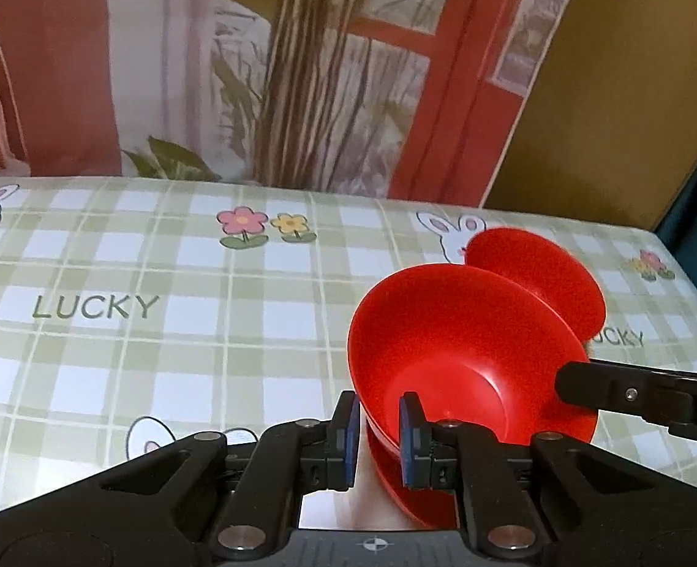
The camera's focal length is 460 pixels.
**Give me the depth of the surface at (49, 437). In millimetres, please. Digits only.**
208

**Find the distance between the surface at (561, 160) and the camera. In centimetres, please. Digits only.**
48.2

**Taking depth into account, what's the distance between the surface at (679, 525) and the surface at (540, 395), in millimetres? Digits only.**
156

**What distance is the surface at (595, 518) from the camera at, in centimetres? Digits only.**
5.7

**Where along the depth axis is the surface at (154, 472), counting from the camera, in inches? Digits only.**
3.2

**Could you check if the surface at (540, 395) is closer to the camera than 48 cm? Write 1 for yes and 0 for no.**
1

